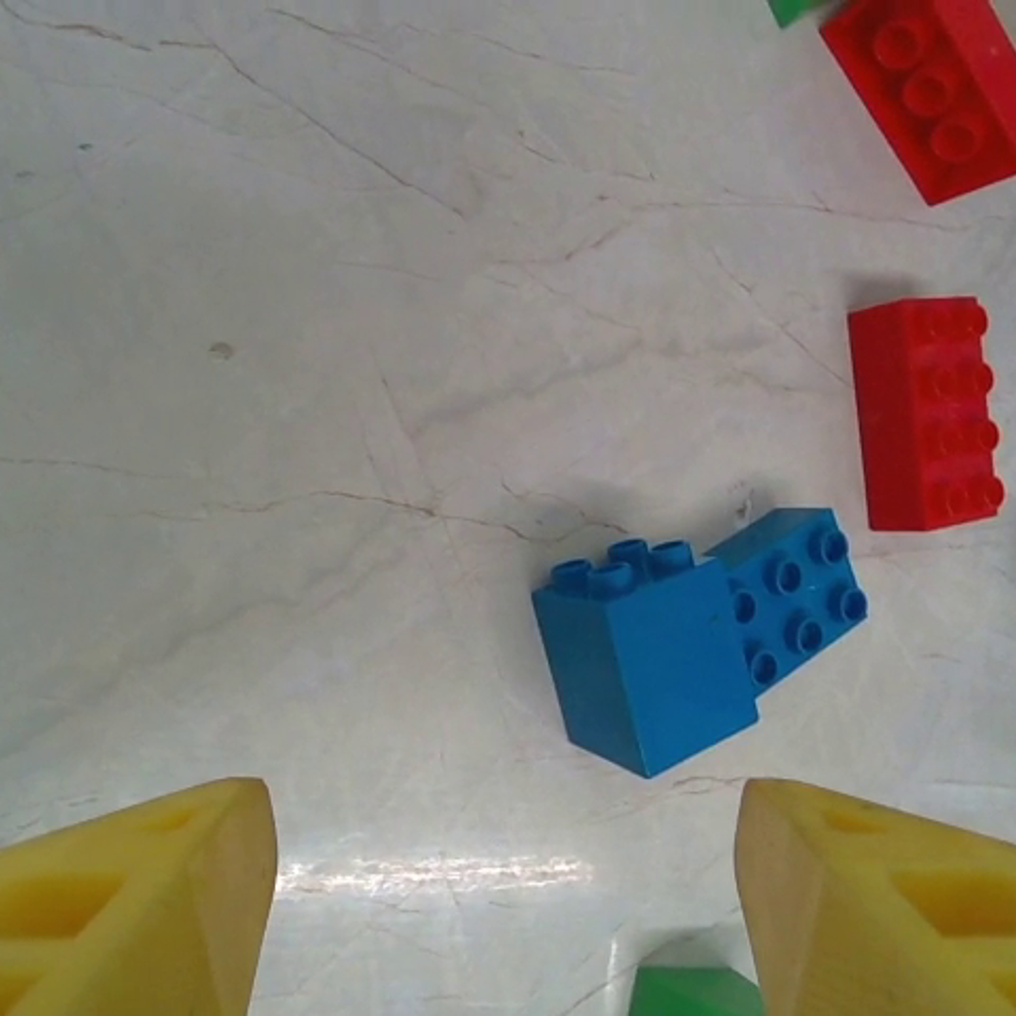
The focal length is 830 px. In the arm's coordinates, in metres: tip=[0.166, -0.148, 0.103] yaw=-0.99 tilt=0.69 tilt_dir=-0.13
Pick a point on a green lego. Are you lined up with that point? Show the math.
Green lego: at (697, 983)
Going straight down, the gripper lands at: (302, 702)
Offset right in the image ~ 0.095 m
Offset up in the image ~ -0.076 m
Image right, in the arm's axes = (cos(yaw), sin(yaw)) = (cos(-0.99), sin(-0.99)) = (0.549, -0.836)
Image up, in the arm's axes = (-sin(yaw), cos(yaw)) = (0.836, 0.549)
Move = offset right * image right + offset up * image up = 0.095 * (0.549, -0.836) + (-0.076) * (0.836, 0.549) = (-0.011, -0.121) m
Target = tip + move = (0.166, -0.148) + (-0.011, -0.121) = (0.155, -0.269) m
Length of the move = sqrt((-0.011)**2 + (-0.121)**2) = 0.121 m
Lined up (within 0.02 m)? 0.121 >= 0.02, so no
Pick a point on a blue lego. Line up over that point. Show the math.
Blue lego: at (792, 581)
Going straight down, the gripper lands at: (302, 702)
Offset right in the image ~ 0.112 m
Offset up in the image ~ 0.022 m
Image right, in the arm's axes = (cos(yaw), sin(yaw)) = (cos(-0.99), sin(-0.99)) = (0.549, -0.836)
Image up, in the arm's axes = (-sin(yaw), cos(yaw)) = (0.836, 0.549)
Move = offset right * image right + offset up * image up = 0.112 * (0.549, -0.836) + 0.022 * (0.836, 0.549) = (0.080, -0.082) m
Target = tip + move = (0.166, -0.148) + (0.080, -0.082) = (0.246, -0.230) m
Length of the move = sqrt(0.080**2 + (-0.082)**2) = 0.115 m
Lined up to begin with (within 0.02 m)? 0.115 >= 0.02, so no
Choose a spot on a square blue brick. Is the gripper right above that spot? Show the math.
Square blue brick: at (636, 629)
Going straight down, the gripper lands at: (302, 702)
Offset right in the image ~ 0.058 m
Offset up in the image ~ 0.014 m
Image right, in the arm's axes = (cos(yaw), sin(yaw)) = (cos(-0.99), sin(-0.99)) = (0.549, -0.836)
Image up, in the arm's axes = (-sin(yaw), cos(yaw)) = (0.836, 0.549)
Move = offset right * image right + offset up * image up = 0.058 * (0.549, -0.836) + 0.014 * (0.836, 0.549) = (0.044, -0.041) m
Target = tip + move = (0.166, -0.148) + (0.044, -0.041) = (0.210, -0.189) m
Length of the move = sqrt(0.044**2 + (-0.041)**2) = 0.060 m
Lined up (within 0.02 m)? 0.060 >= 0.02, so no
